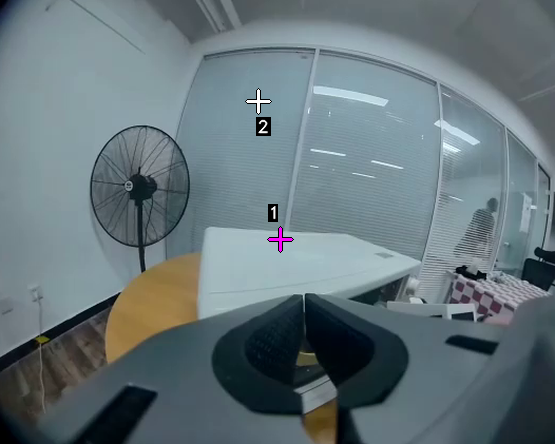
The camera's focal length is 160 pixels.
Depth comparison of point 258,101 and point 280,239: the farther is point 258,101.
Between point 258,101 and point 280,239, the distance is 114.2 centimetres.
